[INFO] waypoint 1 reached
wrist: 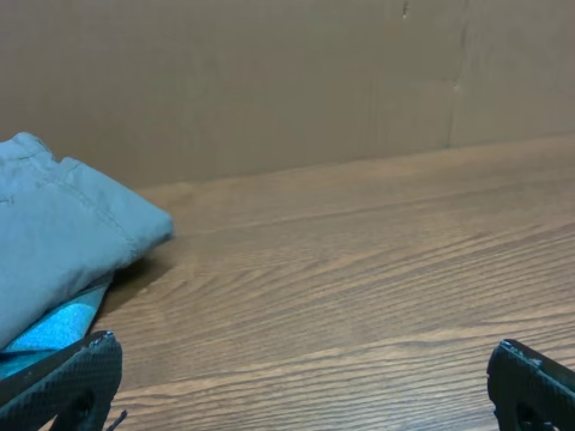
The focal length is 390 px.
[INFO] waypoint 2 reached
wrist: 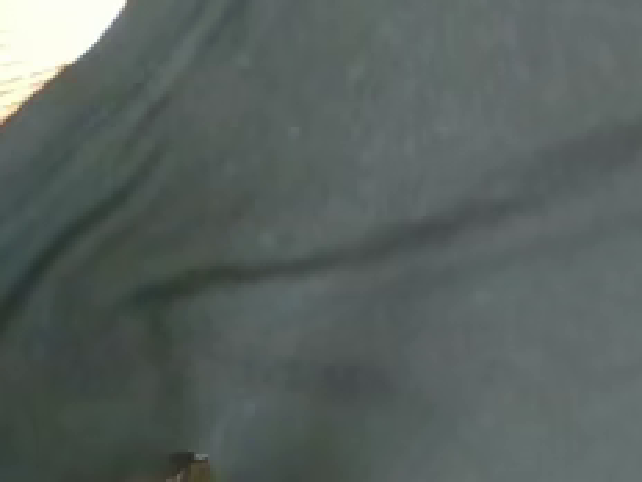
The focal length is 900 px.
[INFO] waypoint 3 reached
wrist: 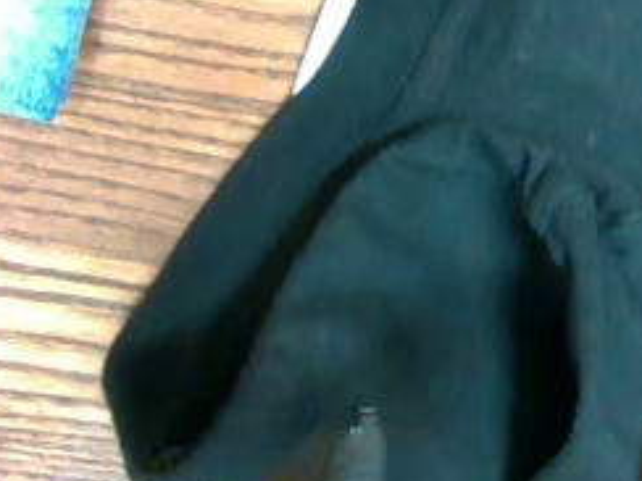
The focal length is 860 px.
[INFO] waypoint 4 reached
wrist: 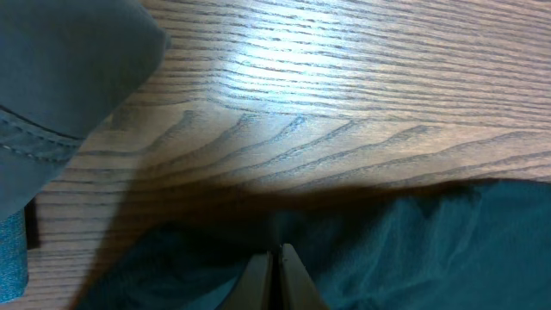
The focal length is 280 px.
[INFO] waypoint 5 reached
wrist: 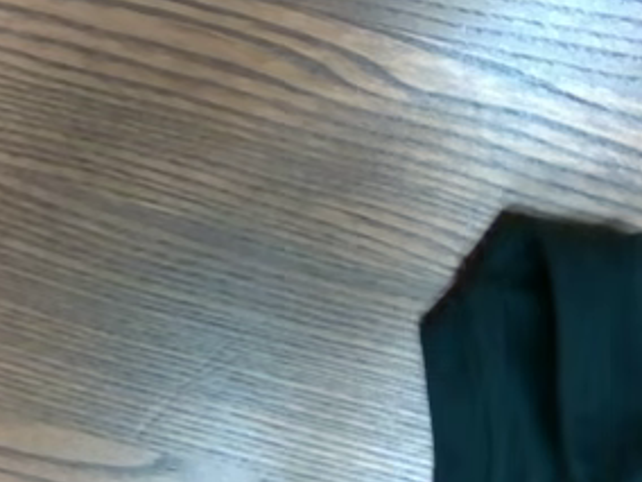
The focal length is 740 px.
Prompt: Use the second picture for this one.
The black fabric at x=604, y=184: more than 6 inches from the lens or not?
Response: Yes

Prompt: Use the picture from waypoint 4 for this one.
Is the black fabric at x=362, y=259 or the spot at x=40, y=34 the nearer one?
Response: The spot at x=40, y=34

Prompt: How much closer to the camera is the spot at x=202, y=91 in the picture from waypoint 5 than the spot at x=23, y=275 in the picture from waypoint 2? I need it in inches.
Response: 2.5 inches

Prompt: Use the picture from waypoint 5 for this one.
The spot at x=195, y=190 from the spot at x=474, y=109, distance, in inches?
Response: 3.6 inches

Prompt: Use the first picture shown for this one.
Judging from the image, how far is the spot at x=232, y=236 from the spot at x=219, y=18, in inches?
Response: 11.1 inches

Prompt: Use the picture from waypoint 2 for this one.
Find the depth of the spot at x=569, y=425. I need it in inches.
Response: 11.7 inches

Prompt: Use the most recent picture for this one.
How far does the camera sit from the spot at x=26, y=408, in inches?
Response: 10.6 inches

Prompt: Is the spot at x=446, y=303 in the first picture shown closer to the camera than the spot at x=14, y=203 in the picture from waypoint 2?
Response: No

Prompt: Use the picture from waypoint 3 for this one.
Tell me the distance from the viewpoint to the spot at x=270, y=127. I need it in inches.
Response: 7.8 inches

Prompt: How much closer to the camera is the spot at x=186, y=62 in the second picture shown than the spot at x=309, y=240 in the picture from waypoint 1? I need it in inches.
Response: 6.0 inches

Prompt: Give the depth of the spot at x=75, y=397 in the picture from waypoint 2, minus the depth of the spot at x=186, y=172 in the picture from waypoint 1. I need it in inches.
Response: -12.3 inches

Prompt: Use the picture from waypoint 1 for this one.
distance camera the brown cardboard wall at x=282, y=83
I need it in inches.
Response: 21.9 inches

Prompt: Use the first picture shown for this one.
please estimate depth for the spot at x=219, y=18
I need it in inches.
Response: 19.8 inches

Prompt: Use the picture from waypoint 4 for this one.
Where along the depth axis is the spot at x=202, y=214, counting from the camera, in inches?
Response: 6.5 inches

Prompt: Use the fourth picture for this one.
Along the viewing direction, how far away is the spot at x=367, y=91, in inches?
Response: 6.5 inches

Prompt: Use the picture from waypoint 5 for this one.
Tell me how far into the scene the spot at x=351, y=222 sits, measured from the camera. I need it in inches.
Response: 9.4 inches

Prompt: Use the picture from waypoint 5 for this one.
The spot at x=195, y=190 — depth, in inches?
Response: 9.5 inches

